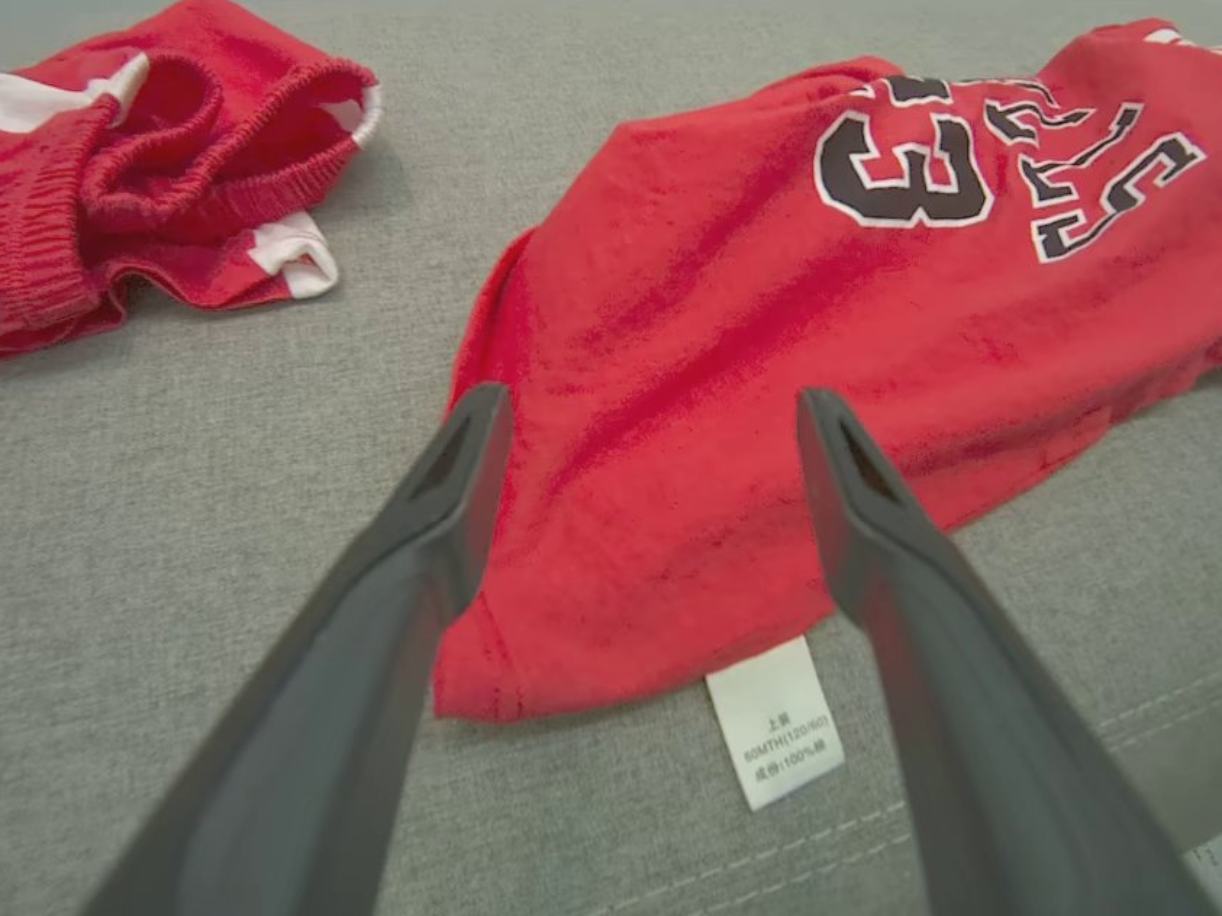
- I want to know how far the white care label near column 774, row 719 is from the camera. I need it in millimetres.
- 166 millimetres.
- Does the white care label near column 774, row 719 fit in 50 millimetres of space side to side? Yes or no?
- Yes.
